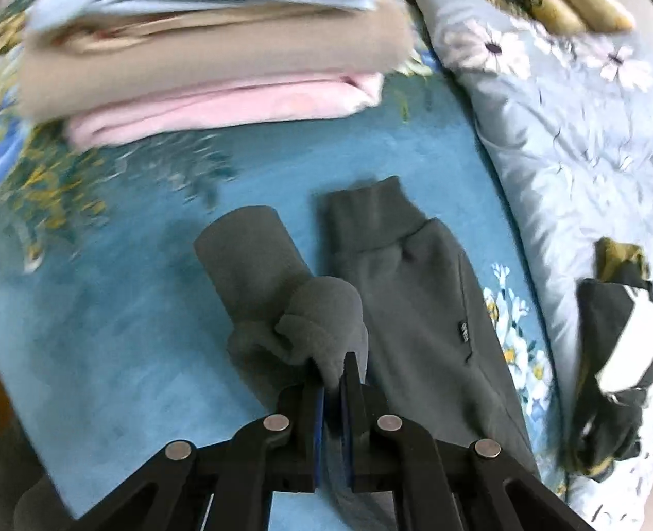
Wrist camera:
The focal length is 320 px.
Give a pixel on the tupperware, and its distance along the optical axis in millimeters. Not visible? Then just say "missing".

missing

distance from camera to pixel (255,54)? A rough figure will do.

About 179mm.

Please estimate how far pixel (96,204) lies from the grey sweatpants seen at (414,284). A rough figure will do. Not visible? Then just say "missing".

About 269mm.

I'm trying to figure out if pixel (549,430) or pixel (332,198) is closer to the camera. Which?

Pixel (332,198).

